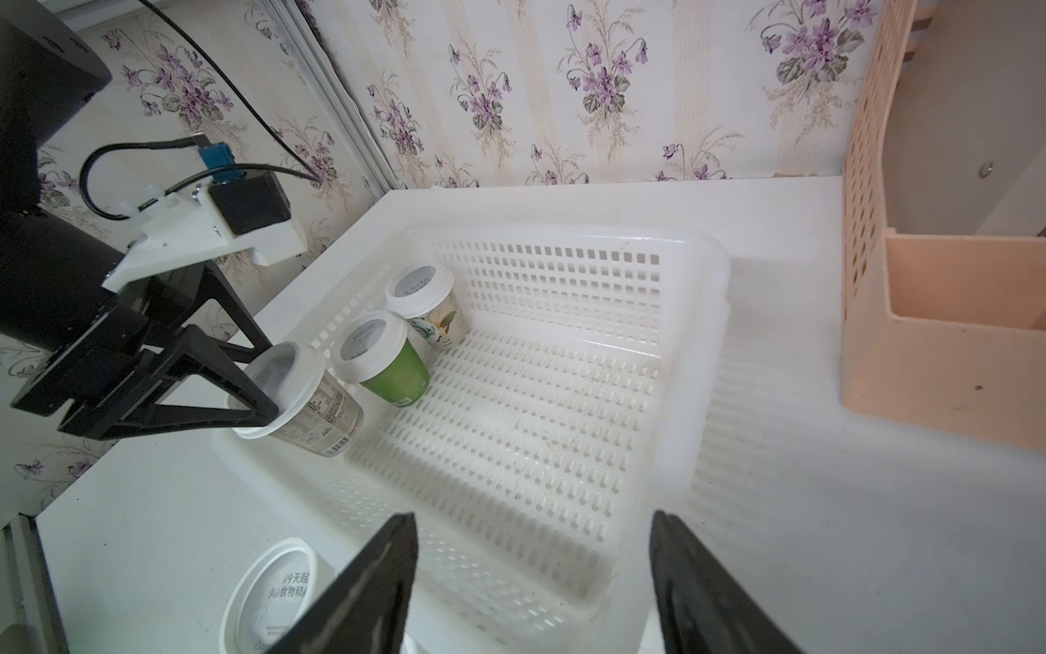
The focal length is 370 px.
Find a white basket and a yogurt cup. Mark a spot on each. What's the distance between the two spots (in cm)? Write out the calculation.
White basket: at (546, 441), depth ≈ 30.8 cm
Yogurt cup: at (419, 291), depth ≈ 36.6 cm
Offset in the image plane ≈ 17.4 cm
Depth offset = 36.6 − 30.8 = 5.8 cm
Total distance = √(offset in the image plane² + depth offset²) = √(17.4² + 5.8²) = 18.3 cm
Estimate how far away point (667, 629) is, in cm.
8.6
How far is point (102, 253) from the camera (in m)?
0.189
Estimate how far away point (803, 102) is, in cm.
41.7
